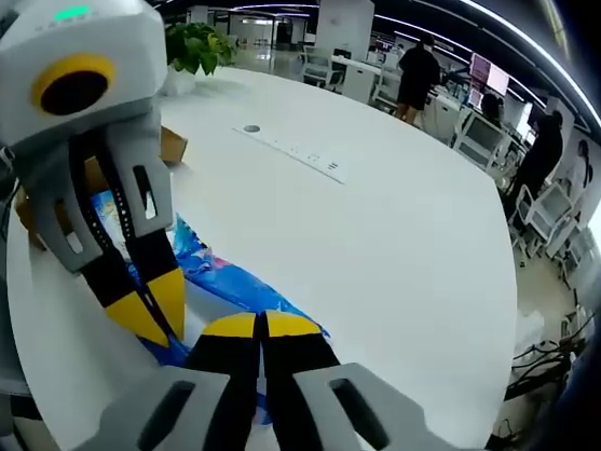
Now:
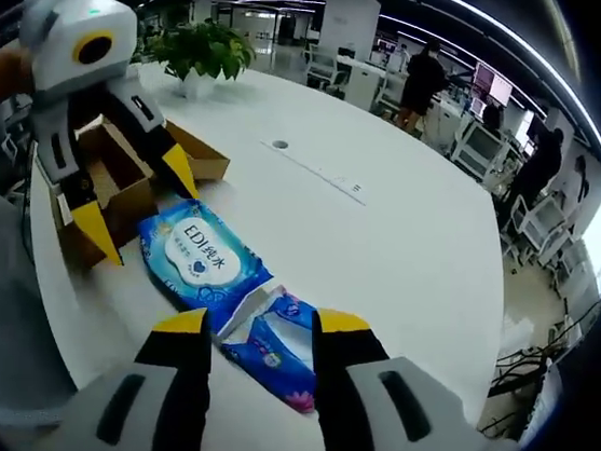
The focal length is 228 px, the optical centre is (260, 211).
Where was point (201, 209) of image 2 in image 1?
hidden
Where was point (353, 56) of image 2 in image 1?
[349, 57]
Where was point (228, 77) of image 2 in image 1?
[207, 72]
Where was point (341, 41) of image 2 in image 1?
[336, 42]
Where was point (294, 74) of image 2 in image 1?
[291, 78]
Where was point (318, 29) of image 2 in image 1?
[314, 32]
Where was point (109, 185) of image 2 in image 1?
hidden
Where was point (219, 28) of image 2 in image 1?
[198, 25]
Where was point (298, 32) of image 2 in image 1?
[295, 37]
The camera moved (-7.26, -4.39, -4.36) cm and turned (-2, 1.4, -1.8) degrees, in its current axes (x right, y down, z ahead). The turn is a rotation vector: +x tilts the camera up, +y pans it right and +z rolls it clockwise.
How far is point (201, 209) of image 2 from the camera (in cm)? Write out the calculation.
In image 1: hidden, so can't triangulate
Depth ≈ 32.3 cm
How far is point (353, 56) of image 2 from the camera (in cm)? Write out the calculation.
In image 1: (349, 57)
Lens distortion: too large to triangulate
Depth ≈ 392.6 cm
